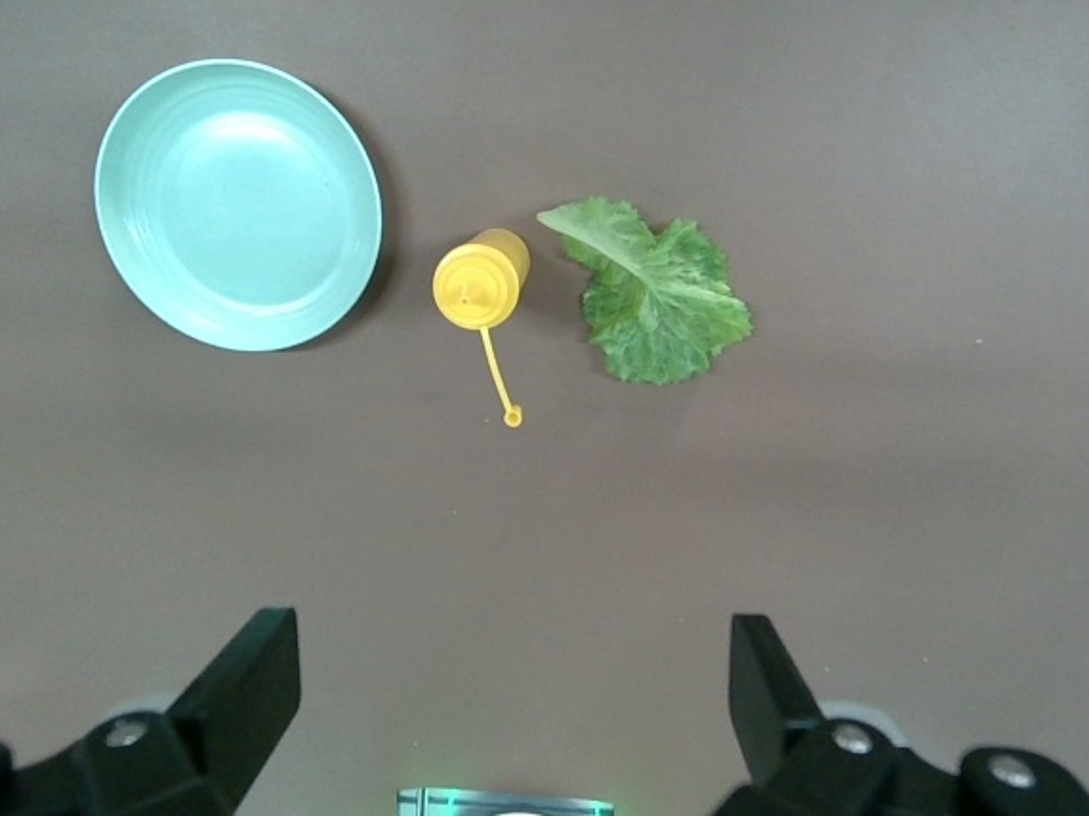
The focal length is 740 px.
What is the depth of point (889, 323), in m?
0.55
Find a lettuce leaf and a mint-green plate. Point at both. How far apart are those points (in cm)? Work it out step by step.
Lettuce leaf: at (664, 311), depth ~ 53.4 cm
Mint-green plate: at (235, 187), depth ~ 52.6 cm
Gap in the image plane ~ 32.0 cm
Depth gap = 53.4 - 52.6 = 0.8 cm
Distance = sqrt(gap in the image plane**2 + depth gap**2) = sqrt(32.0**2 + 0.8**2) = 32.0 cm
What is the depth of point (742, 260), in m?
0.54
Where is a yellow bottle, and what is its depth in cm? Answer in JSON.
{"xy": [481, 273], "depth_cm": 39.4}
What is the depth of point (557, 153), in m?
0.52
